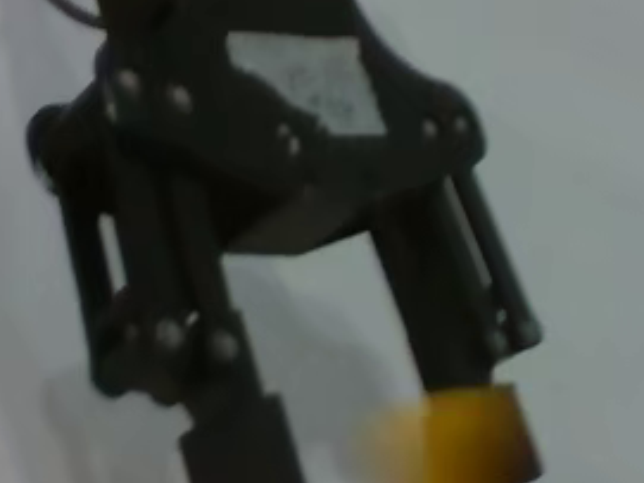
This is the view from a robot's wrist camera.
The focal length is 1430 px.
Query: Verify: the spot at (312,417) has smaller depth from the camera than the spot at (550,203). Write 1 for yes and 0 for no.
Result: 1
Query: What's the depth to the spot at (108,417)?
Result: 32.3 centimeters
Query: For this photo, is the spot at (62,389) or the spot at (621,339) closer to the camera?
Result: the spot at (62,389)
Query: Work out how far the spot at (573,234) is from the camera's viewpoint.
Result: 44.4 centimeters
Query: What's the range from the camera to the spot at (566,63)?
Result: 51.2 centimeters
